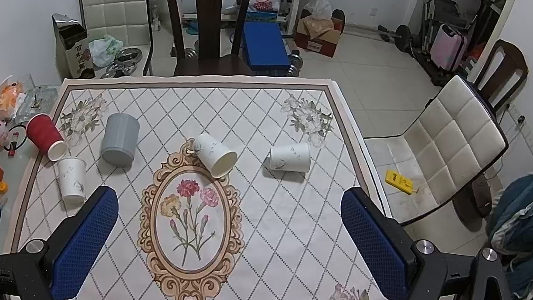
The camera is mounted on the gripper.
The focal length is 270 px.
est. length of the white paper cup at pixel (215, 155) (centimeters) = 10.4
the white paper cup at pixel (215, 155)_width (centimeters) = 6.2
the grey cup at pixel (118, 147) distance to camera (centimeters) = 55.1
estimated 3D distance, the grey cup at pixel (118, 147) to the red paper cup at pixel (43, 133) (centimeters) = 23.0
